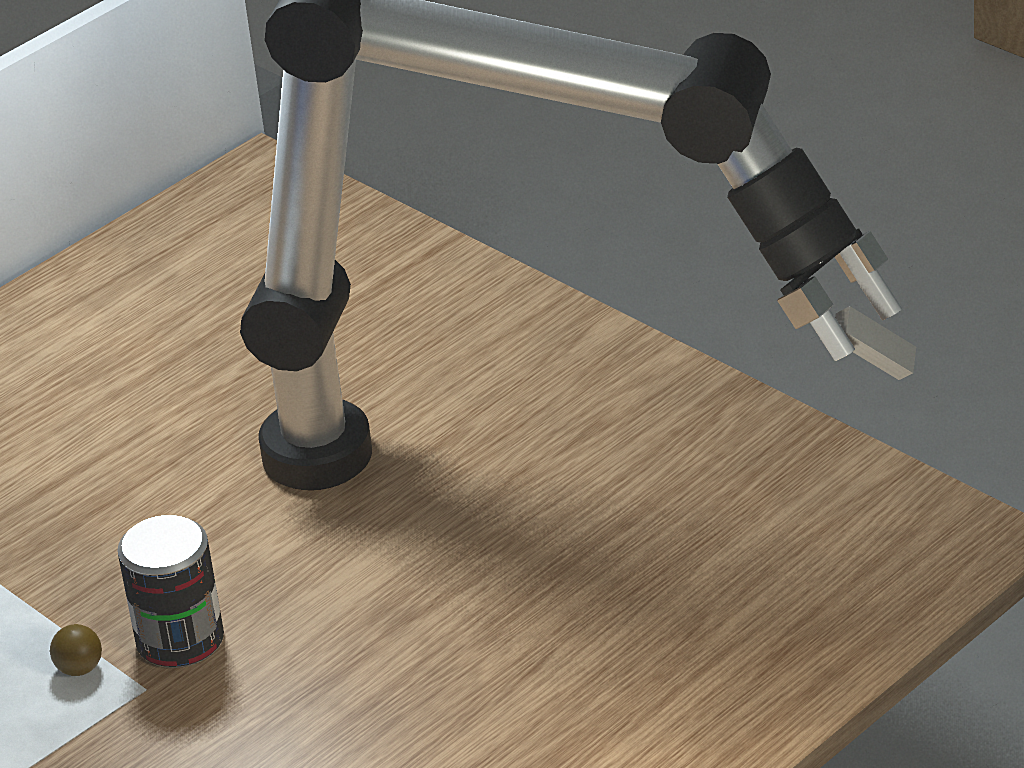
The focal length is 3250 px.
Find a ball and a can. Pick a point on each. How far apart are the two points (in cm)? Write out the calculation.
Ball: pixel (75, 650), depth: about 267.1 cm
Can: pixel (171, 591), depth: about 264.3 cm
Difference in the image plane: about 9.6 cm
Depth difference = 267.1 - 264.3 = 2.8 cm
Total distance = sqrt(difference in the image plane^2 + depth difference^2) = sqrt(9.6^2 + 2.8^2) = 10.0 cm
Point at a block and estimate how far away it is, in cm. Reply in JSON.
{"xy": [877, 343], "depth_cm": 266.3}
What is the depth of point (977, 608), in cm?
268.0
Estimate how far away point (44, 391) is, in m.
3.018
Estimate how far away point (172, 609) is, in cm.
265.5
